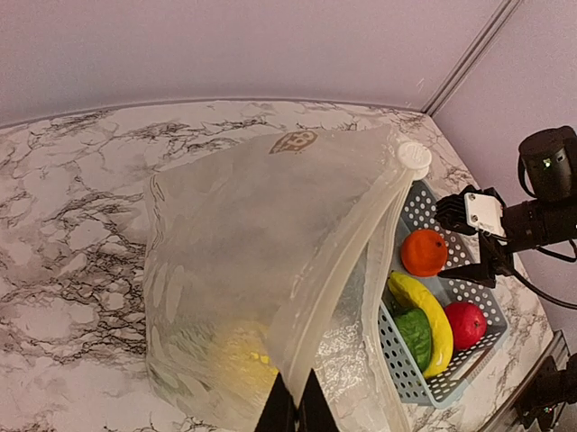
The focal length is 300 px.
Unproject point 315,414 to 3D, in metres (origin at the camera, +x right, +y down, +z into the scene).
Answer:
(0.005, 0.047, 0.065)

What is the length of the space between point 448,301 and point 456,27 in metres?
0.632

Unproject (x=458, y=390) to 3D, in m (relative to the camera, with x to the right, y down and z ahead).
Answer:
(0.196, 0.200, 0.288)

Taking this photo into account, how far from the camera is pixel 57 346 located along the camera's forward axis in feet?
0.822

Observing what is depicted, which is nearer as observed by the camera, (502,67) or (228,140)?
(228,140)

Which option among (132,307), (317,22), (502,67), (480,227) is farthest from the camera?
(502,67)

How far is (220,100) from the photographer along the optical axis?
0.546 metres

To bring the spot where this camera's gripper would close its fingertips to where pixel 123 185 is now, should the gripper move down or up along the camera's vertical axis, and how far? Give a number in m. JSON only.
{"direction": "up", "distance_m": 0.104}

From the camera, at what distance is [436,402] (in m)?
0.268

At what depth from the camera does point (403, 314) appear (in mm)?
339

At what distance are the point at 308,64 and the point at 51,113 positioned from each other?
0.505 metres

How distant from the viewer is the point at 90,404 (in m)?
0.234

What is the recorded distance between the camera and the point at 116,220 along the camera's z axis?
0.352m

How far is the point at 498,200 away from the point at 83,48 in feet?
2.079

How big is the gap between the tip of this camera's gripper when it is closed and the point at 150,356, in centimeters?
25.7

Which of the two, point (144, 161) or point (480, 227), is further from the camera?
point (144, 161)

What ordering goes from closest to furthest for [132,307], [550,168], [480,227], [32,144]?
[550,168]
[480,227]
[132,307]
[32,144]

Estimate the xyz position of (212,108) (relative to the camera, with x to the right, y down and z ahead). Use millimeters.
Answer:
(-149, -207, 514)

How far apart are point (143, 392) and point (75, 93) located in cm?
48.2

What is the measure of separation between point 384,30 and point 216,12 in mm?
348

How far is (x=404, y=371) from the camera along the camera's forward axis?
0.995 ft

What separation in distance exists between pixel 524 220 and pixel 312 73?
0.488 metres

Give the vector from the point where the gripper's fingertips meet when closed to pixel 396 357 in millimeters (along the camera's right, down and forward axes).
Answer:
(116, 103, 220)

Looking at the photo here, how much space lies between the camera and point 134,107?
1.509 feet

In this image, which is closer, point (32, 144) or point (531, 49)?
point (32, 144)

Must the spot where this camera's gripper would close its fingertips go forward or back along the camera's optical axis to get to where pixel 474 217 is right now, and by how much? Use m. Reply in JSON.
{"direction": "forward", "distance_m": 0.181}

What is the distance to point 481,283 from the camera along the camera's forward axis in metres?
0.312
